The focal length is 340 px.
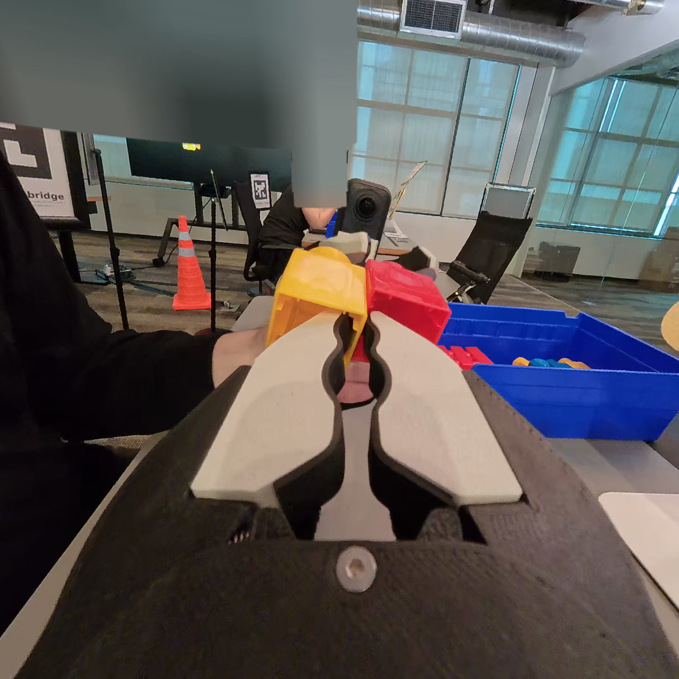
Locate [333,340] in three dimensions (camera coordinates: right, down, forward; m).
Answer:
(-0.002, 0.000, 0.107)

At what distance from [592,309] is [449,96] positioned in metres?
3.373

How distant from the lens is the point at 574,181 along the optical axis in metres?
4.732

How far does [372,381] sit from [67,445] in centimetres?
36.3

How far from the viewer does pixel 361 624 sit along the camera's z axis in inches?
1.80

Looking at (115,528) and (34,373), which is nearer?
(115,528)

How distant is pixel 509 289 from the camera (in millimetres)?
4303

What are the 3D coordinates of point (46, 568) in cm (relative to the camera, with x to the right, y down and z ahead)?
(-20.7, 16.2, 25.5)

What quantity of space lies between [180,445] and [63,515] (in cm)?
29.6

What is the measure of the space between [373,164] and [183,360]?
5.204 metres

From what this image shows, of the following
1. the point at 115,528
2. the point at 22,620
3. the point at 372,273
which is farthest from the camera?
the point at 22,620

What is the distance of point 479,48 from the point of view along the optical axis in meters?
3.906

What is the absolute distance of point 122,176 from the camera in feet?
14.481

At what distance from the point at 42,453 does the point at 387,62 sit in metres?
5.550

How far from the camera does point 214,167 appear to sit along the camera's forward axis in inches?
142.02

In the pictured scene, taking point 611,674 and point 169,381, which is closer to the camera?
point 611,674

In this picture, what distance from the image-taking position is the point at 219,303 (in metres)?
2.996

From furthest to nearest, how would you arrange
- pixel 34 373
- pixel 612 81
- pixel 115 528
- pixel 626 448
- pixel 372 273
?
pixel 612 81 > pixel 626 448 > pixel 34 373 > pixel 372 273 > pixel 115 528

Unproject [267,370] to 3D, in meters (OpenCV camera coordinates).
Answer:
(-0.020, 0.008, 0.096)

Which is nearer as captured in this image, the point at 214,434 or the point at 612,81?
the point at 214,434

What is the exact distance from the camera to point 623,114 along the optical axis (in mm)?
4389

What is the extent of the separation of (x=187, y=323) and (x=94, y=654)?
273.2cm

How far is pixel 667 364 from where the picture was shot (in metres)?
0.404
